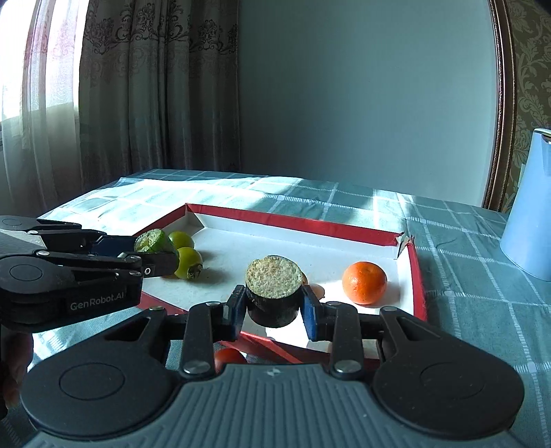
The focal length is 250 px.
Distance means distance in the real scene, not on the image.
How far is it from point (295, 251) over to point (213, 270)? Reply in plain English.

Best guess: 10.3 centimetres.

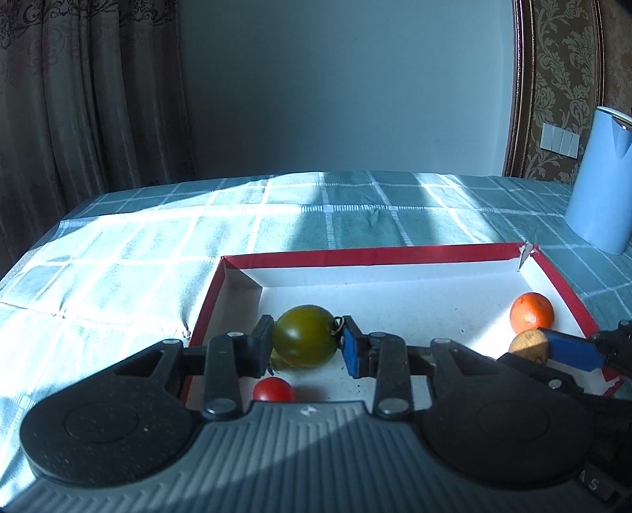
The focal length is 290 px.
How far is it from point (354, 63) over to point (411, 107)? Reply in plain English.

Best guess: 24.4 centimetres.

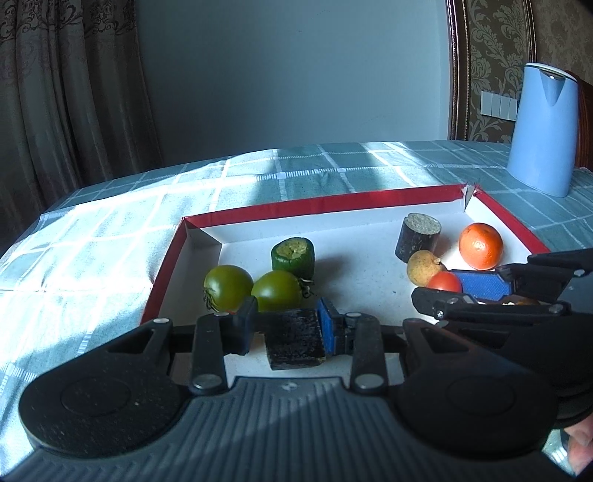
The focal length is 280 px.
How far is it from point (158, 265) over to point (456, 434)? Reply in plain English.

Best guess: 26.2 centimetres.

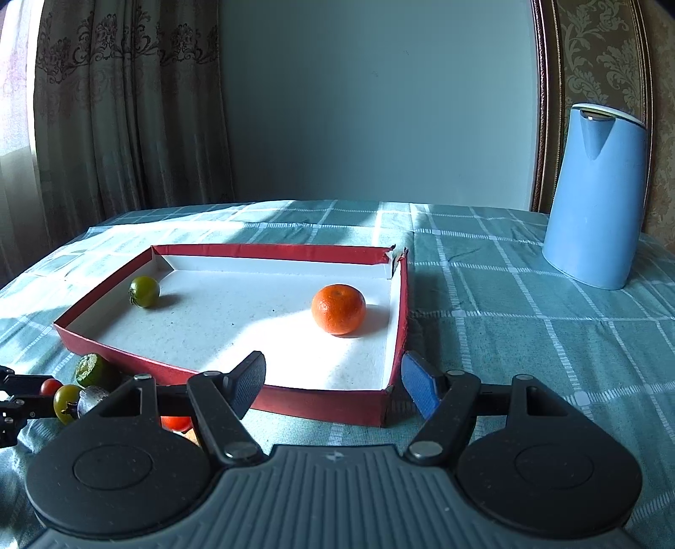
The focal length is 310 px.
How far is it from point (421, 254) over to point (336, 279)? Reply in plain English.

Best guess: 12.6 centimetres.

